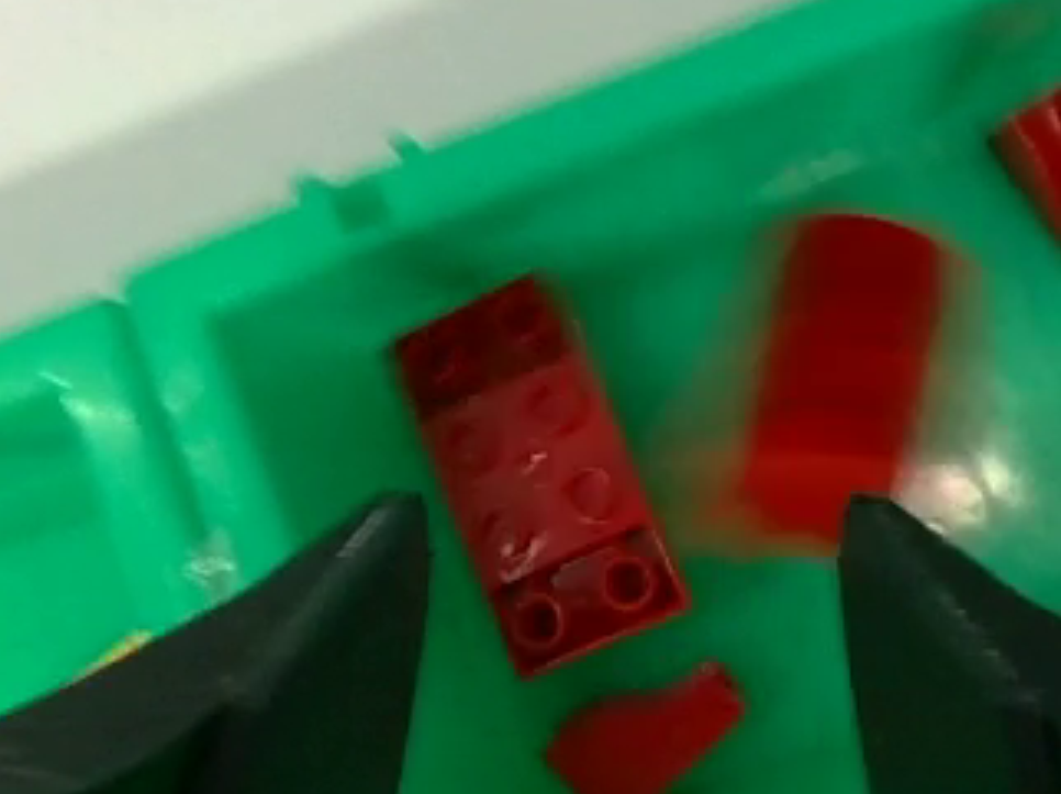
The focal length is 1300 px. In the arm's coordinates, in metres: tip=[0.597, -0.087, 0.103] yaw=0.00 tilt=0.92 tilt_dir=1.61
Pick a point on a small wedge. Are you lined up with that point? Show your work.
Small wedge: pixel (647, 736)
Going straight down, the gripper lands at: (664, 483)
Gap right in the image ~ -0.003 m
Gap up in the image ~ -0.043 m
Image right, in the arm's axes = (cos(yaw), sin(yaw)) = (cos(0.00), sin(0.00)) = (1.000, 0.000)
Image up, in the arm's axes = (-sin(yaw), cos(yaw)) = (0.000, 1.000)
Move = gap right * image right + gap up * image up = -0.003 * (1.000, 0.000) + (-0.043) * (0.000, 1.000) = (-0.003, -0.043) m
Goal = tip + move = (0.597, -0.087) + (-0.003, -0.043) = (0.594, -0.130) m
Distance to move = sqrt((-0.003)**2 + (-0.043)**2) = 0.043 m
Lined up (within 0.02 m)? 0.043 >= 0.02, so no
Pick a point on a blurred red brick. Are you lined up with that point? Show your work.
Blurred red brick: pixel (831, 377)
Going straight down, the gripper lands at: (664, 483)
Gap right in the image ~ 0.029 m
Gap up in the image ~ 0.018 m
Image right, in the arm's axes = (cos(yaw), sin(yaw)) = (cos(0.00), sin(0.00)) = (1.000, 0.000)
Image up, in the arm's axes = (-sin(yaw), cos(yaw)) = (0.000, 1.000)
Move = gap right * image right + gap up * image up = 0.029 * (1.000, 0.000) + 0.018 * (0.000, 1.000) = (0.029, 0.018) m
Goal = tip + move = (0.597, -0.087) + (0.029, 0.018) = (0.626, -0.069) m
Distance to move = sqrt(0.029**2 + 0.018**2) = 0.034 m
Lined up (within 0.02 m)? 0.034 >= 0.02, so no
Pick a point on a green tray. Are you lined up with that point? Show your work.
Green tray: pixel (245, 268)
Going straight down, the gripper lands at: (664, 483)
Gap right in the image ~ -0.052 m
Gap up in the image ~ 0.032 m
Image right, in the arm's axes = (cos(yaw), sin(yaw)) = (cos(0.00), sin(0.00)) = (1.000, 0.000)
Image up, in the arm's axes = (-sin(yaw), cos(yaw)) = (0.000, 1.000)
Move = gap right * image right + gap up * image up = -0.052 * (1.000, 0.000) + 0.032 * (0.000, 1.000) = (-0.052, 0.032) m
Goal = tip + move = (0.597, -0.087) + (-0.052, 0.032) = (0.545, -0.055) m
Distance to move = sqrt((-0.052)**2 + 0.032**2) = 0.061 m
Lined up (within 0.02 m)? 0.061 >= 0.02, so no
